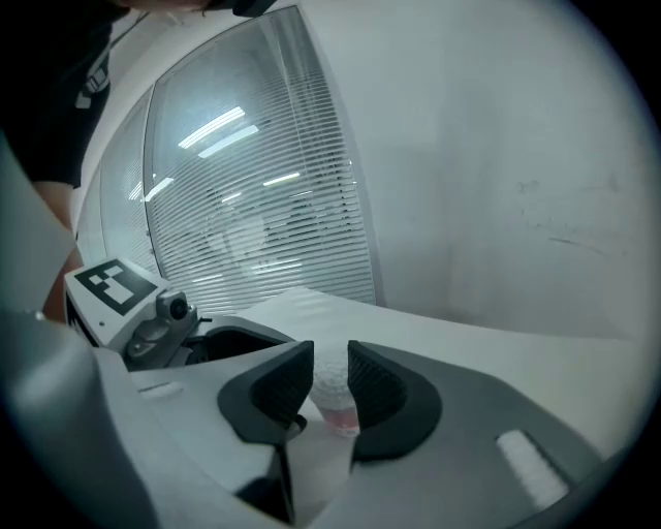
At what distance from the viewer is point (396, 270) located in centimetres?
55.5

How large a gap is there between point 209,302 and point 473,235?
1.16m

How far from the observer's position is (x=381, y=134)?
0.44m

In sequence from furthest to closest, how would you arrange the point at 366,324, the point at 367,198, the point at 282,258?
the point at 282,258 → the point at 367,198 → the point at 366,324

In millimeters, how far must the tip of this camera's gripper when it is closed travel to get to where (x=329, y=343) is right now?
167

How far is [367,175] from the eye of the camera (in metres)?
0.49

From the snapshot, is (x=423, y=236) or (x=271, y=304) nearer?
(x=271, y=304)

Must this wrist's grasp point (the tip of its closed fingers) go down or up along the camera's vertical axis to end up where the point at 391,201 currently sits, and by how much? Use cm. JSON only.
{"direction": "up", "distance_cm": 25.8}

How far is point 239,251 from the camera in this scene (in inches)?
22.80

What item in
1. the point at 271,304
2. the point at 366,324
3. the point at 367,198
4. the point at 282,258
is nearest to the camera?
the point at 366,324

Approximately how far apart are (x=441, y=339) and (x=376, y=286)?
1.288 feet

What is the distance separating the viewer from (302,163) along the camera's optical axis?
19.45 inches

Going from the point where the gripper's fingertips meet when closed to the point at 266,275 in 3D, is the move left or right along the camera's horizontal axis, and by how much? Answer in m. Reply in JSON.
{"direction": "left", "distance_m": 0.246}

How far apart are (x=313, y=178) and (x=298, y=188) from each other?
62 mm

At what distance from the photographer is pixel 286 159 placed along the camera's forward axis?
1.615ft

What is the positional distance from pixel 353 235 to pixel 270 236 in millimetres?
309

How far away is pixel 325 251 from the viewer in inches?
22.07

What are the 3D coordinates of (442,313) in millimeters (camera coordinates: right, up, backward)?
(465, -217, -549)

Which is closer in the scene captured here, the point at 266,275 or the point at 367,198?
the point at 367,198

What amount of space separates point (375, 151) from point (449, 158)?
259mm

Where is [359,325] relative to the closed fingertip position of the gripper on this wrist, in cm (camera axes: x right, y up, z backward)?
(6.1, -6.7, -16.7)

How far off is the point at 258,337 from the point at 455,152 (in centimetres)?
69.2

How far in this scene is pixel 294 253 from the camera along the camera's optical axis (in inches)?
22.38

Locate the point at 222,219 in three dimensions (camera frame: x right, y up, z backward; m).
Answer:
(-0.441, 0.171, -0.553)

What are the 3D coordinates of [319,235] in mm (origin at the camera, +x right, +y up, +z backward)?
(-39, 94, -549)

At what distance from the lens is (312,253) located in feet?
1.85

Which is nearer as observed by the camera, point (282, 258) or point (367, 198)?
point (367, 198)
